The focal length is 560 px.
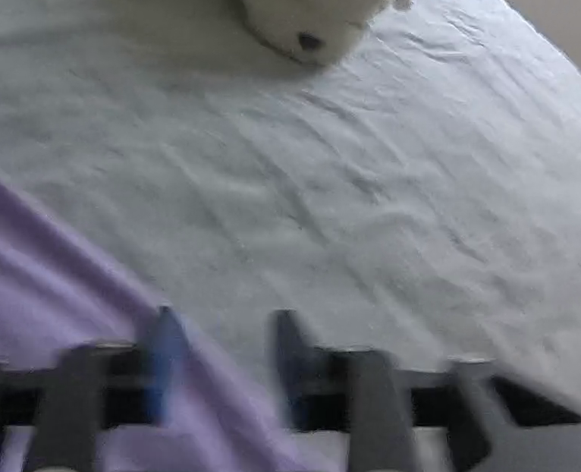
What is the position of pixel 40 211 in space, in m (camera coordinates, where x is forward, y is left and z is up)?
(0.205, 0.097, 0.009)

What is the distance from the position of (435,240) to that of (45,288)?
23.3 centimetres

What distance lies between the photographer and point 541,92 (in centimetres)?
66.2

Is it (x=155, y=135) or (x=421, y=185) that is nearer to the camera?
(x=155, y=135)

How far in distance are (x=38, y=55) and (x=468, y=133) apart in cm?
34.4

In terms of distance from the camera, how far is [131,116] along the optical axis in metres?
0.283

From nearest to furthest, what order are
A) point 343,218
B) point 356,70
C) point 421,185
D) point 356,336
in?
point 356,336 < point 343,218 < point 421,185 < point 356,70

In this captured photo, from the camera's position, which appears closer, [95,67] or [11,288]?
[11,288]

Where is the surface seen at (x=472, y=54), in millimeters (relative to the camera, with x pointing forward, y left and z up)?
(612, -217, 206)

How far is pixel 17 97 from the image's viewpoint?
252mm

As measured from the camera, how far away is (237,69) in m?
0.357

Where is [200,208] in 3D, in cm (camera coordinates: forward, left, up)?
(26.7, 4.3, 1.3)

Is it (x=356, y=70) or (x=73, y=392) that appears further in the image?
(x=356, y=70)

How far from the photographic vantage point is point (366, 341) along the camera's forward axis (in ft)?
0.866

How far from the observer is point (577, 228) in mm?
456

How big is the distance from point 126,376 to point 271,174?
22.4 cm

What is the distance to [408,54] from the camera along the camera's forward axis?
51.5 centimetres

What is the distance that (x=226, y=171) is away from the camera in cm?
29.1

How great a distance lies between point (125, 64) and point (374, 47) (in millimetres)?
257

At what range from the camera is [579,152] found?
0.586m

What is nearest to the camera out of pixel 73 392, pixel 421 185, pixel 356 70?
pixel 73 392

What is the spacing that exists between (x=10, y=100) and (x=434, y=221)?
0.258 metres

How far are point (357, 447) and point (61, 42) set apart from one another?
0.981 feet
